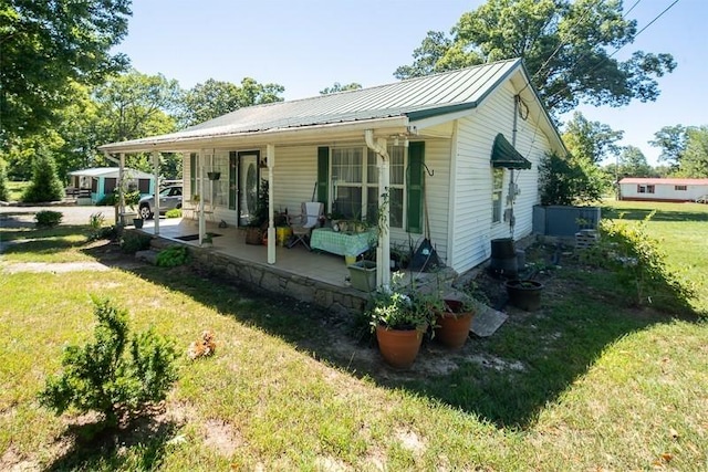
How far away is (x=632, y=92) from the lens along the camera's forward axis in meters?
20.3

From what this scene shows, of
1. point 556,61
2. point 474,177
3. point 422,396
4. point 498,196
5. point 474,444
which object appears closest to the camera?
point 474,444

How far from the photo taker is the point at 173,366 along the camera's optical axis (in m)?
2.94

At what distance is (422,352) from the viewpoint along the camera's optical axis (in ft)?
14.1

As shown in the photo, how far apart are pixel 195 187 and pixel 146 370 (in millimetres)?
10022

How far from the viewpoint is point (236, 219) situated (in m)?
10.6

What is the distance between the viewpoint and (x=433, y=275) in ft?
18.9

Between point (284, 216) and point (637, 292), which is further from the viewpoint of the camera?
point (284, 216)

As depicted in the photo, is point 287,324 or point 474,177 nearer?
point 287,324

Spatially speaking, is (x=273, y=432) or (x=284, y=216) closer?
(x=273, y=432)

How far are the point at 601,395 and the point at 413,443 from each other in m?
1.85

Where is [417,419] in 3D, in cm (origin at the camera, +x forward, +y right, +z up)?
(304, 49, -142)

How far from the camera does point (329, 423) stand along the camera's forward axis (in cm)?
296

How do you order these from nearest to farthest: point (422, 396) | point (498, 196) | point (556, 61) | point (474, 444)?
point (474, 444) → point (422, 396) → point (498, 196) → point (556, 61)

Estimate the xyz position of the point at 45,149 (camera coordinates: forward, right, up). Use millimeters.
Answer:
(23984, -18718, 5242)

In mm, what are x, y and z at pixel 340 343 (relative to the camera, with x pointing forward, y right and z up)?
(4504, -158, -1224)

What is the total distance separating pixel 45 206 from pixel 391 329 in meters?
26.4

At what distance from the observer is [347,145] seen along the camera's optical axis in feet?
24.5

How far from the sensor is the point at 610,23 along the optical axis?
61.5 feet

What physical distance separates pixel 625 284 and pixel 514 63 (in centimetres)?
438

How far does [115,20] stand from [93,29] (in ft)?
2.37

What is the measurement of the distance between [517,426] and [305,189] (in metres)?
6.45

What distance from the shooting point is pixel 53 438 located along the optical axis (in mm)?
2738
